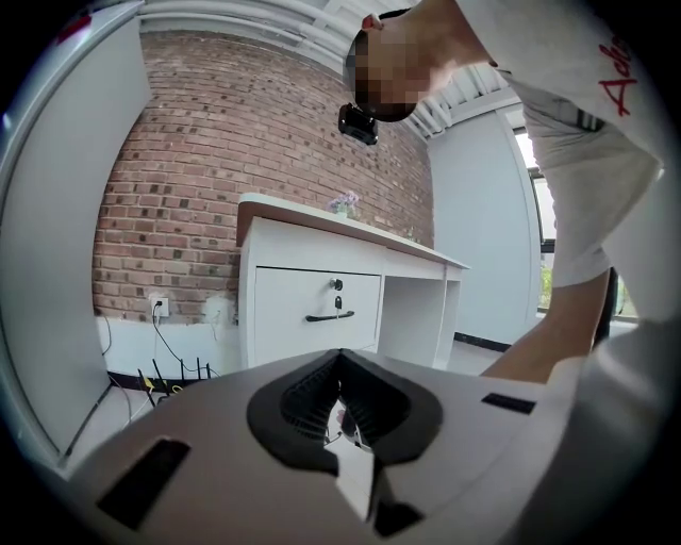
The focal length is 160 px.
Q1. Guess how far point column 204, row 365 is from the lens.
A1. About 56.6 cm

Q2. What is the distance between the camera and point column 230, row 190?
A2. About 64.3 cm

Q3. So how far away from us is point column 243, row 231 in this picture?
A3. About 33.8 cm

Q4. For my depth test, please say which of point column 338, row 225 and point column 380, row 151 is the farther object.
A4. Point column 380, row 151

Q5. For this image, determine the depth of point column 381, row 179.
A5. About 121.2 cm

Q6. I want to know how far point column 338, row 225 is from point column 243, row 231.
A6. About 23.7 cm

